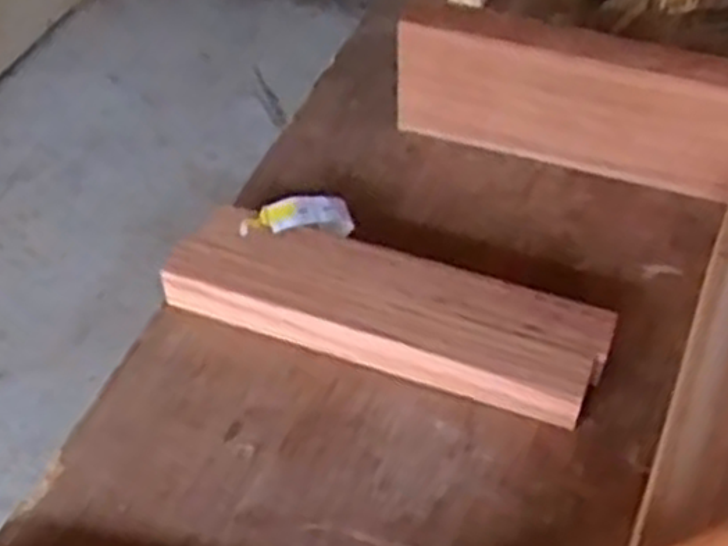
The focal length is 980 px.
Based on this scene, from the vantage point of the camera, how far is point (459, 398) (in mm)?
808

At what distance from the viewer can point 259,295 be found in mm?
831

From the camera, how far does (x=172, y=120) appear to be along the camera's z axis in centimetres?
202.4

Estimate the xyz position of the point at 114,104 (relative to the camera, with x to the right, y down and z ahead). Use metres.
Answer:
(-0.507, -0.341, 2.060)

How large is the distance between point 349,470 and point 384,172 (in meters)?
0.322

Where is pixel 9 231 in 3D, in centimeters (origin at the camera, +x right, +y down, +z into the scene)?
(-66.1, -7.6, 188.1)

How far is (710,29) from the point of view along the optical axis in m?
1.049

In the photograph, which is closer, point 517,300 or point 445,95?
point 517,300

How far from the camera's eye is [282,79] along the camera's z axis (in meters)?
1.963

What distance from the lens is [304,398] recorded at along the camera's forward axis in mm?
820

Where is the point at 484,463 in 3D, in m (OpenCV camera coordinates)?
(0.096, 0.152, 0.770)

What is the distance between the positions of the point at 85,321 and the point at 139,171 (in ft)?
1.152

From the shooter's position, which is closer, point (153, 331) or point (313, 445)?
point (313, 445)

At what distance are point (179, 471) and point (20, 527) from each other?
12.4 cm

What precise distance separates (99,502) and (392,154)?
17.06 inches

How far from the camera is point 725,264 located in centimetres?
77.2

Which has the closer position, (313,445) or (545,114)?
(313,445)

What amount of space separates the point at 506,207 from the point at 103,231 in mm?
1145

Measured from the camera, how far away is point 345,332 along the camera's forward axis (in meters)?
0.824

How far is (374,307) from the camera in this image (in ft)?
2.688

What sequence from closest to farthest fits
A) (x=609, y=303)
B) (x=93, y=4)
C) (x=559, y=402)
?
(x=559, y=402), (x=609, y=303), (x=93, y=4)

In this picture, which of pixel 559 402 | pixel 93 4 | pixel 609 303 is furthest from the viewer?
pixel 93 4

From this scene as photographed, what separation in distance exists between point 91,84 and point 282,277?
138.8 centimetres
